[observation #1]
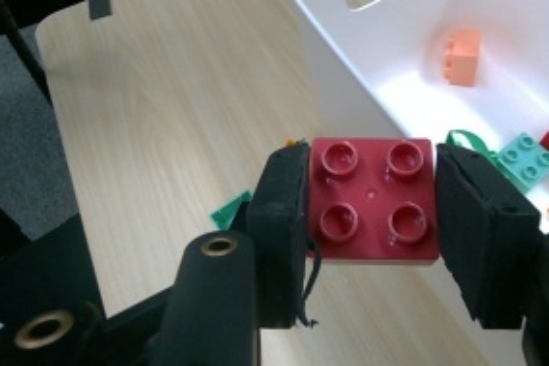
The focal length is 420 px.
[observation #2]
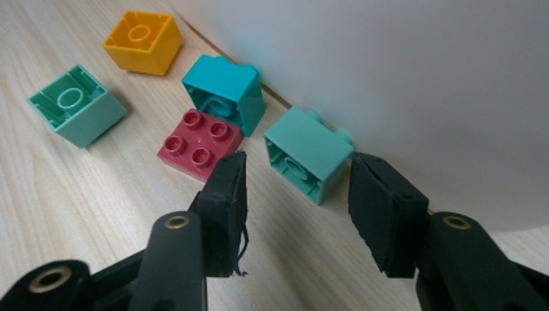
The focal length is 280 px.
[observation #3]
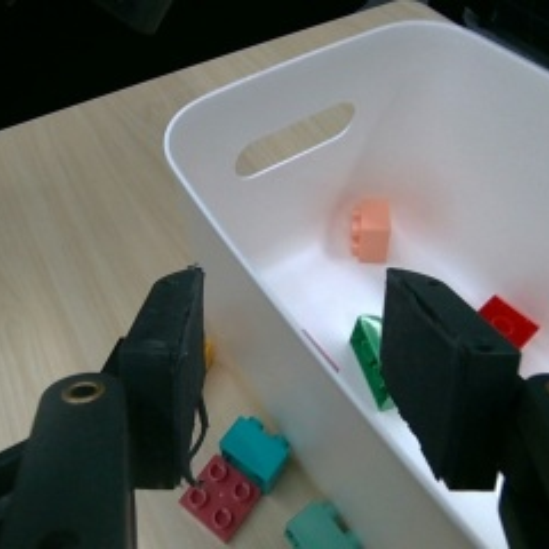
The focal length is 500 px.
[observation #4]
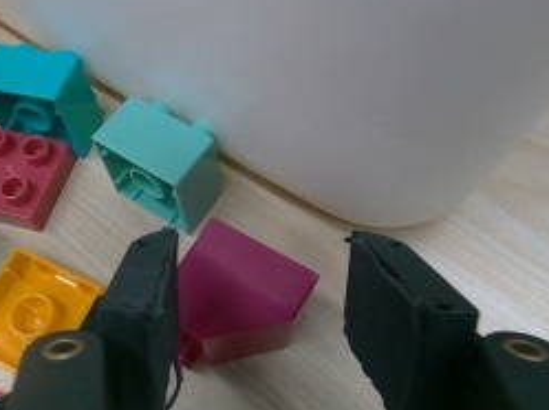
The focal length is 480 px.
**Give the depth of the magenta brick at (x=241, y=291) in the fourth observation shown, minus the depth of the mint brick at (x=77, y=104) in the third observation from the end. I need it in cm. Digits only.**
-4.6

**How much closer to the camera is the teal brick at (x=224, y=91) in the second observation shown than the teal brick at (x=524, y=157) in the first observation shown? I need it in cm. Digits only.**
15.7

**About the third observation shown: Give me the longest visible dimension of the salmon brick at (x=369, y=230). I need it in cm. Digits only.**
4.2

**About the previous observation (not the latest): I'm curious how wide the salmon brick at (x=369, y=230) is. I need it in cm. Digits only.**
2.6

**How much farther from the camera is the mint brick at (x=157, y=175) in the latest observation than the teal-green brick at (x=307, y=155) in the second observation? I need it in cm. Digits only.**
2.5

